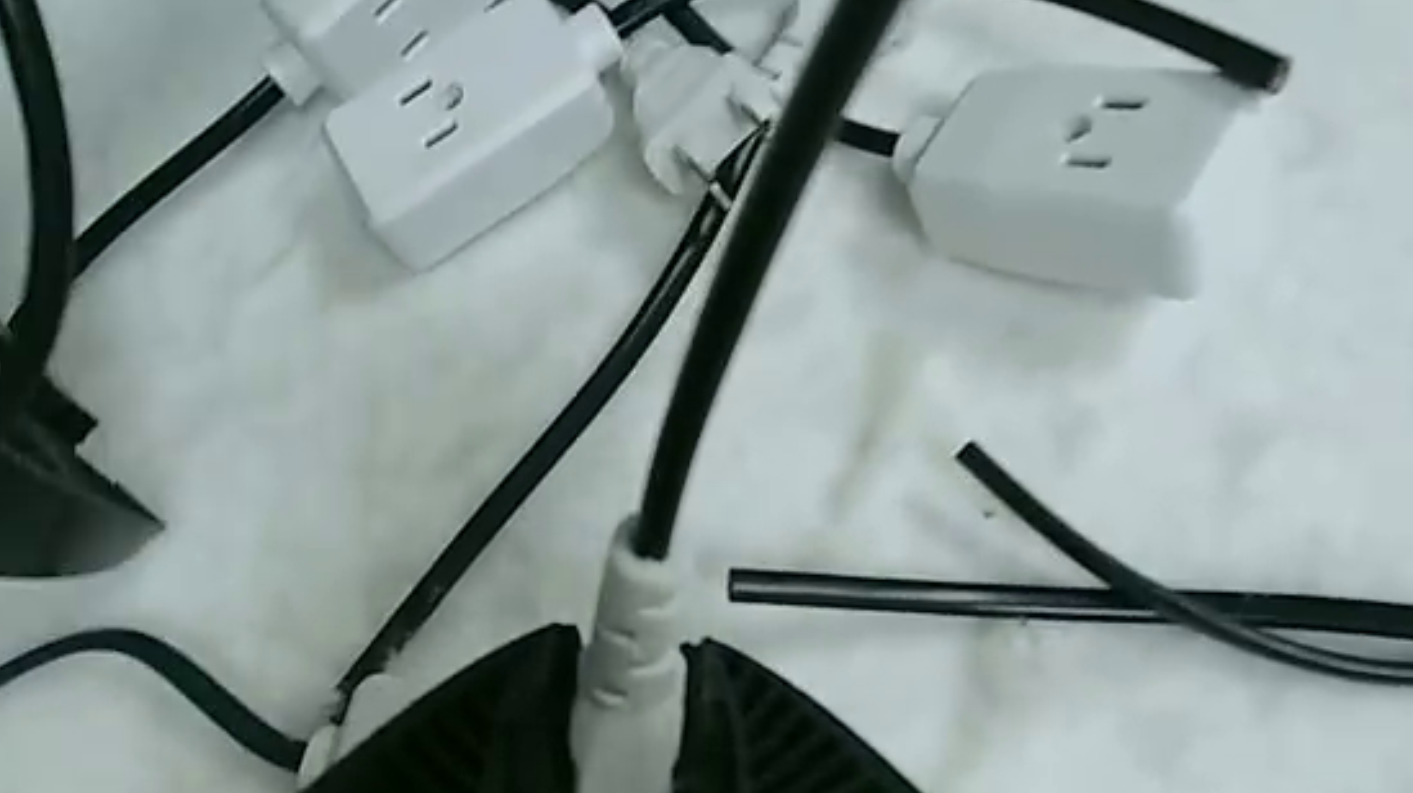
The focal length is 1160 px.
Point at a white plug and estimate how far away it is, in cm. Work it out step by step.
Position in the image: (1066, 173)
Opposite edges: (1059, 283), (1083, 68)
Apparent size = √((1083 − 1059)² + (283 − 68)²) = 216 px
Real size ≈ 3.4 cm
Depth = focal length × real size / apparent size = 1160 × 3.4 / 216 = 18.3 cm
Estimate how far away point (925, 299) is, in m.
0.202
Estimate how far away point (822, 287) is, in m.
0.207
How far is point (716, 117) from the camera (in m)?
0.204
